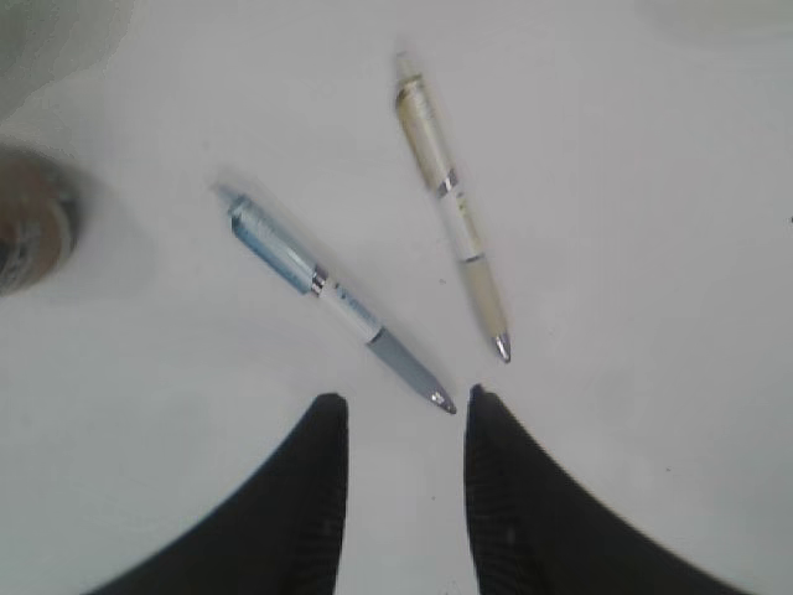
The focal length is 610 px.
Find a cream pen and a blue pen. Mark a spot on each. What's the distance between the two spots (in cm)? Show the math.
Cream pen: at (450, 206), depth ≈ 27.1 cm
Blue pen: at (335, 299), depth ≈ 27.0 cm
Gap in the image plane ≈ 6.6 cm
Depth gap = 27.1 − 27.0 = 0.1 cm
Straight-line distance = √(gap in the image plane² + depth gap²) = √(6.6² + 0.1²) = 6.6 cm
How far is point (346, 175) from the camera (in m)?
0.268
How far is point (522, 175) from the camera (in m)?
0.283
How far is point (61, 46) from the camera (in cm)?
24.1
